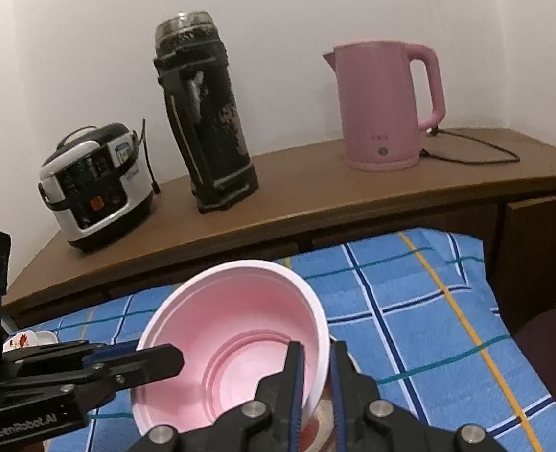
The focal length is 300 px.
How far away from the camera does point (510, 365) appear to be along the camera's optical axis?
0.586ft

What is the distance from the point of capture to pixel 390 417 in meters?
0.064

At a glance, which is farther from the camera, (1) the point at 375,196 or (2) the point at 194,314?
(1) the point at 375,196

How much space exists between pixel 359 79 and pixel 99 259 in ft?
1.740

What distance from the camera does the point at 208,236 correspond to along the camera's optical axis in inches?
16.26

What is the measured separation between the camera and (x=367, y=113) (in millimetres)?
464

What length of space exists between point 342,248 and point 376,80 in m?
0.286

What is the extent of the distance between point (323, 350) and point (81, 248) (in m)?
0.563

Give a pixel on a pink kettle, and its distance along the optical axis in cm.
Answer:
[385, 107], 44.9 cm

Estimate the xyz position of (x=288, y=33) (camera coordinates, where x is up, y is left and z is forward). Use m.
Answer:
(0.479, -0.009, 0.628)

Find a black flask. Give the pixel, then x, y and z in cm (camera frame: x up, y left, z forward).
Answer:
(205, 112), at (17.6, 11.3, 42.8)

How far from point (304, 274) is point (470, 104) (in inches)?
30.04

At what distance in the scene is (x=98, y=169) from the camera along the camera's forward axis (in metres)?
0.452

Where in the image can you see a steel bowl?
[322,430]

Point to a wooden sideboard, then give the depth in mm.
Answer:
[371, 196], 412 mm

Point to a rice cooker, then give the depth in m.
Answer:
(96, 185), 0.450 m

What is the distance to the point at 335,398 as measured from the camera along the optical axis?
0.260 feet

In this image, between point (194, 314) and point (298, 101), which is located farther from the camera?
point (298, 101)

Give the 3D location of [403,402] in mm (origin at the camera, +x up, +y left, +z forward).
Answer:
(-135, -96, 187)

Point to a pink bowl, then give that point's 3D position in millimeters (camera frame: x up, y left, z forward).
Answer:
(234,318), at (-57, 28, 181)

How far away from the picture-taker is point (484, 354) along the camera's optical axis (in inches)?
7.82

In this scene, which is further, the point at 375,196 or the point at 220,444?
the point at 375,196

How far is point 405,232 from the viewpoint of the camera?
391 millimetres
